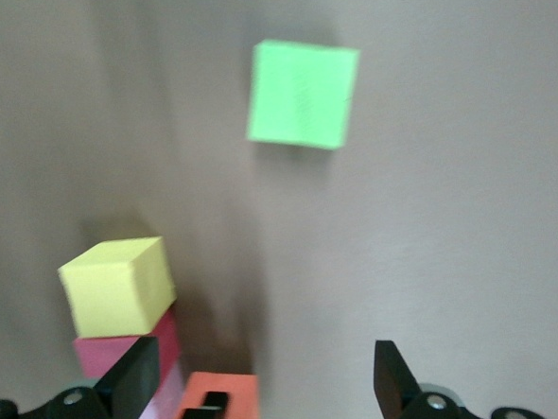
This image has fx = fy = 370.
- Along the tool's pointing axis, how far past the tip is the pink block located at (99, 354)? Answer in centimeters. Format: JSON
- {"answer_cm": 12.6}
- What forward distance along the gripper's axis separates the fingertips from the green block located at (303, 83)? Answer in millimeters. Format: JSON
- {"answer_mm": 75}
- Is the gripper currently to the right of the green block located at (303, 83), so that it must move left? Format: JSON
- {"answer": false}
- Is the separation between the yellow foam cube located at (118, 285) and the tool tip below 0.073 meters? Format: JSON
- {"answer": false}
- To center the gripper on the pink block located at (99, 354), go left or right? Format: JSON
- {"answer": "left"}
